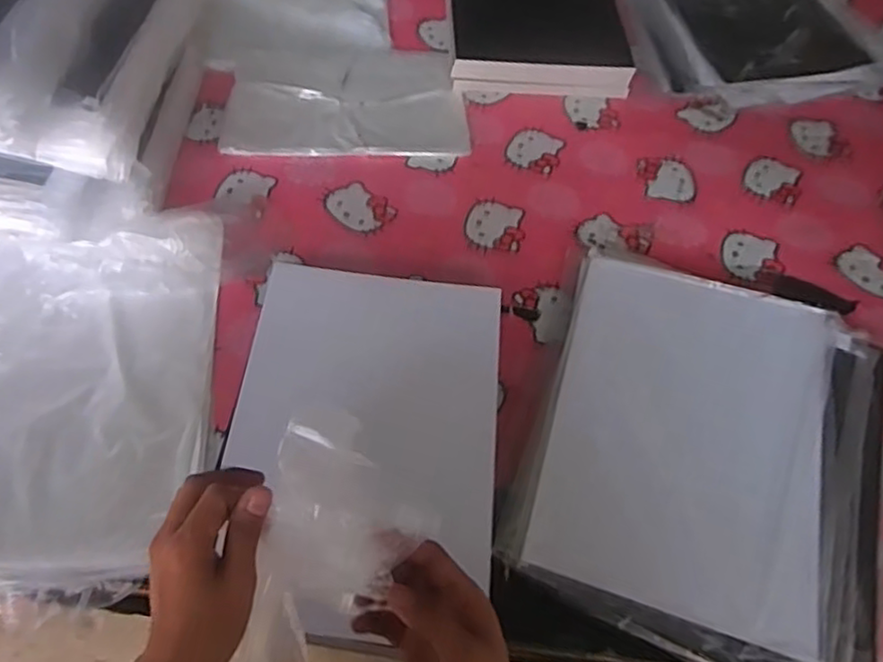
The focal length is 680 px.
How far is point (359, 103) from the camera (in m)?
0.94
